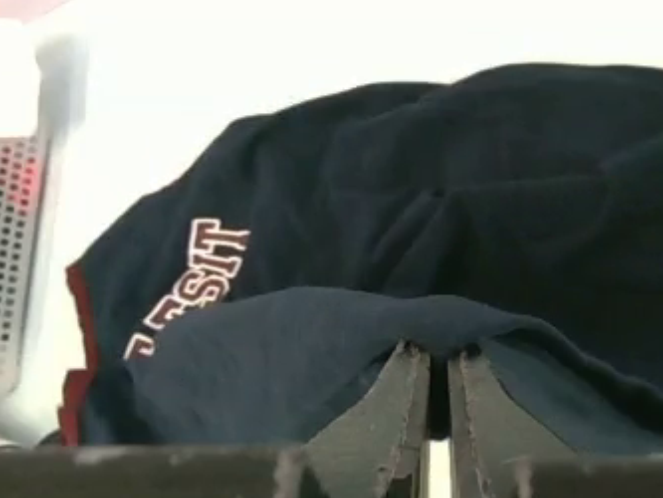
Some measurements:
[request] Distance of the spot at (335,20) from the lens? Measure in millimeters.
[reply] Approximately 575 millimeters.
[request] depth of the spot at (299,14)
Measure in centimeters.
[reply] Approximately 60.1 centimeters.
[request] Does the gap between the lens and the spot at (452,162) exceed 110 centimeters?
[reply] No.
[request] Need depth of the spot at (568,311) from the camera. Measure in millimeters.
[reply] Approximately 385 millimeters.
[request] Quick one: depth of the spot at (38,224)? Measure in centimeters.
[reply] Approximately 77.0 centimeters.
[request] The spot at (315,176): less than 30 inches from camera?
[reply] Yes.
